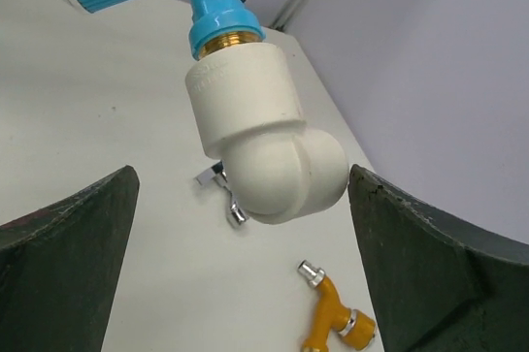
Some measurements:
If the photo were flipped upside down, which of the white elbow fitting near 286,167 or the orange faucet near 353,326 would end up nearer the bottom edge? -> the white elbow fitting
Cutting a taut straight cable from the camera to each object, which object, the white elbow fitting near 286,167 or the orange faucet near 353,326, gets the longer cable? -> the orange faucet
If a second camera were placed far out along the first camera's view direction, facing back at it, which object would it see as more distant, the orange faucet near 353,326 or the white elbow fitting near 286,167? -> the white elbow fitting
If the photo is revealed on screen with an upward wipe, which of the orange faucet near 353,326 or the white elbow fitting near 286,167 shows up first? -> the orange faucet
